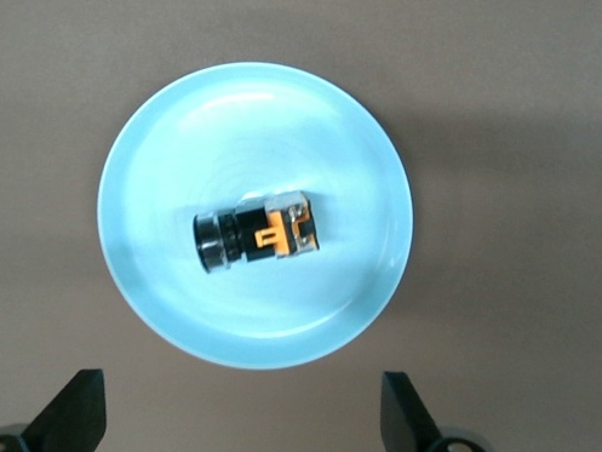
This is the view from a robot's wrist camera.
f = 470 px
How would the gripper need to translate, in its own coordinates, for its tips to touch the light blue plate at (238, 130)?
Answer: It's 0.010m left, 0.104m up and 0.119m forward.
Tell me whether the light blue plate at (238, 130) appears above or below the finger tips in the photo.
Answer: In the photo, the light blue plate at (238, 130) is above the finger tips.
